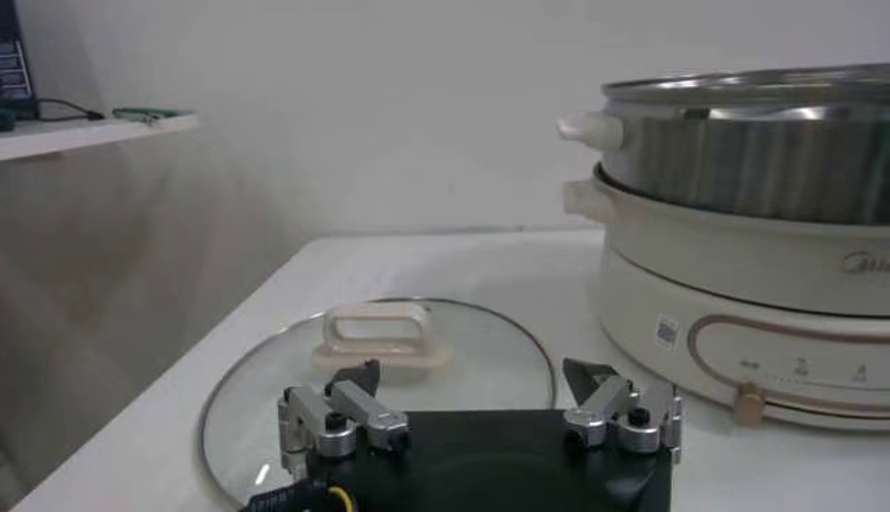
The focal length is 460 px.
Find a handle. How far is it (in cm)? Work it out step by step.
Pixel: (594, 128)
Endpoints: (560, 118), (624, 138)
Span in pixels = sqrt((624 - 560)^2 + (138 - 118)^2) = 67 px
Actual span ≈ 5.4 cm
Distance = focal length * actual span / span in pixels = 460 * 5.4 / 67 = 37.1 cm
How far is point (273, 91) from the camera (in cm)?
68.3
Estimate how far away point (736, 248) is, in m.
0.282
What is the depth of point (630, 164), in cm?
33.5
